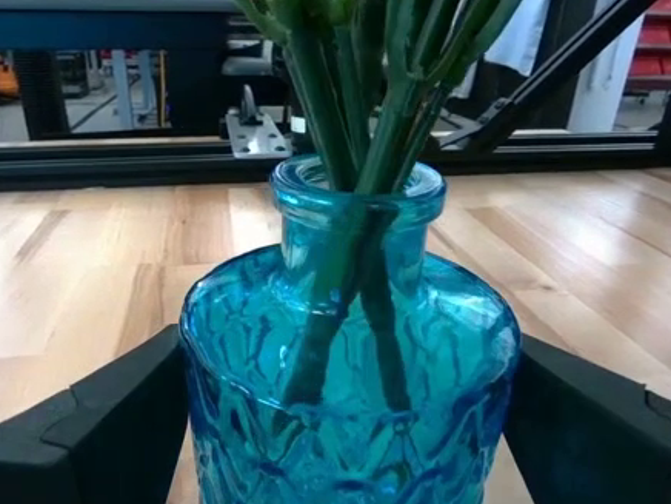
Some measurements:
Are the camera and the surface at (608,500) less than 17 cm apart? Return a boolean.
True
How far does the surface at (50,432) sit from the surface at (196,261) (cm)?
23.2
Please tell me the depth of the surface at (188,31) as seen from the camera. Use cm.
67.0
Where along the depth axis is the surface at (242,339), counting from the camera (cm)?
8.1
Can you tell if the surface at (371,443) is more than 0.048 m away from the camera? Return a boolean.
True
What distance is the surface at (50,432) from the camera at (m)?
0.059
